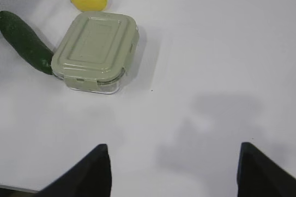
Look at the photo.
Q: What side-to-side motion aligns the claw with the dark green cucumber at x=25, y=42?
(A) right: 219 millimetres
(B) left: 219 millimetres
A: (B)
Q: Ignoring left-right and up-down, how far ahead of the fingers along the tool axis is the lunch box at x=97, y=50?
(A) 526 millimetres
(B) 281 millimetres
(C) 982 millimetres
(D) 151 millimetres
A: (B)
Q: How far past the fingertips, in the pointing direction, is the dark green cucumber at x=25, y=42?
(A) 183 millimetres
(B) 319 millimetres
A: (B)
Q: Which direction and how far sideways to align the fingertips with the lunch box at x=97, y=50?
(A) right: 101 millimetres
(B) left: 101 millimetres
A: (B)
